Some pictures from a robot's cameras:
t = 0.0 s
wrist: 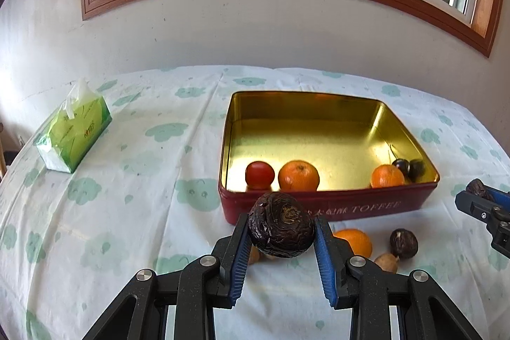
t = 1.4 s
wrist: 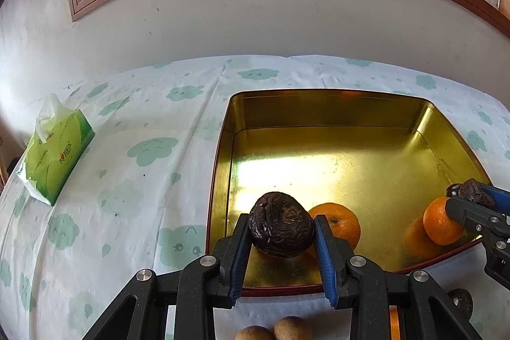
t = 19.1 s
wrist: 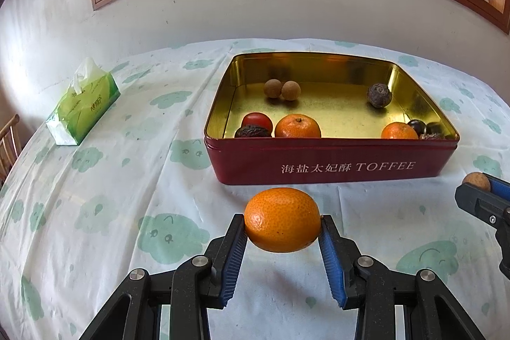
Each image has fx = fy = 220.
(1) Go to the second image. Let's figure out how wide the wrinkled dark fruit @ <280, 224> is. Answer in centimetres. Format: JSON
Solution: {"estimate_cm": 3.5}
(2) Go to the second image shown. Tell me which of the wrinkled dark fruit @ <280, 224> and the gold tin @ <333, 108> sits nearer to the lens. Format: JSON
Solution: {"estimate": "wrinkled dark fruit"}
